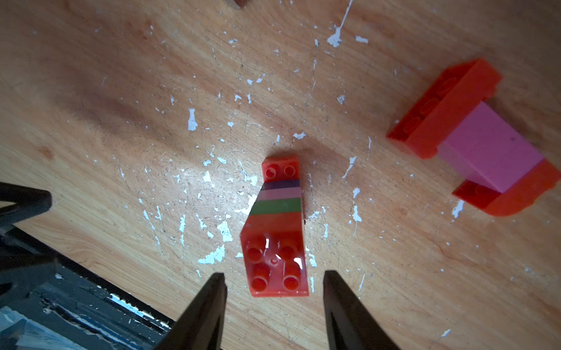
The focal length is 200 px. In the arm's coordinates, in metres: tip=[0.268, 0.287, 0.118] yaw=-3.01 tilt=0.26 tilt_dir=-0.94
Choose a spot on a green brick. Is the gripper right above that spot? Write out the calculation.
Green brick: at (279, 206)
Where the gripper would land: (279, 264)
Gap right in the image ≈ -0.003 m
Gap up in the image ≈ 0.020 m
Image right, in the arm's axes = (cos(yaw), sin(yaw)) = (cos(-3.01), sin(-3.01)) = (-0.991, -0.131)
Image up, in the arm's axes = (-sin(yaw), cos(yaw)) = (0.131, -0.991)
Move = gap right × image right + gap up × image up = -0.003 × (-0.991, -0.131) + 0.020 × (0.131, -0.991) = (0.006, -0.019) m
Goal = tip + move = (0.268, 0.287) + (0.006, -0.019) = (0.274, 0.268) m
Length of the move = √(0.006² + (-0.019)²) = 0.01992 m
Lined up (within 0.02 m)? 0.01992 < 0.02, so yes
